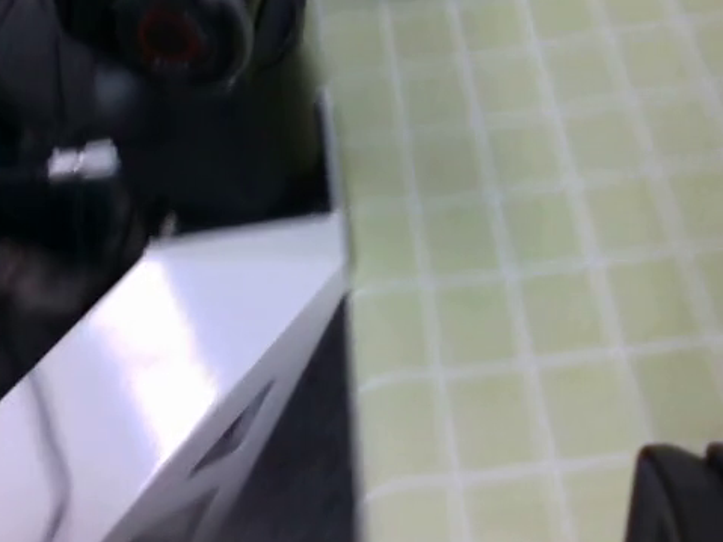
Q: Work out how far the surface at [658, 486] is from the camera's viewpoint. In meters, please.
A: I'd say 0.104 meters.
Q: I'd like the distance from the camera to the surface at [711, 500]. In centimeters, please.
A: That's 9.8 centimeters.
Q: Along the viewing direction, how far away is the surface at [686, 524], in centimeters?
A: Its depth is about 9.3 centimeters.
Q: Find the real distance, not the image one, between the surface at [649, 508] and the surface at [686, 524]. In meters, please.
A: About 0.014 meters, straight-line.
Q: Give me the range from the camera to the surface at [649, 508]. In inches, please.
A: It's about 4.2 inches away.
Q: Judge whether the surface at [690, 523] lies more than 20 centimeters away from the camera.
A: No
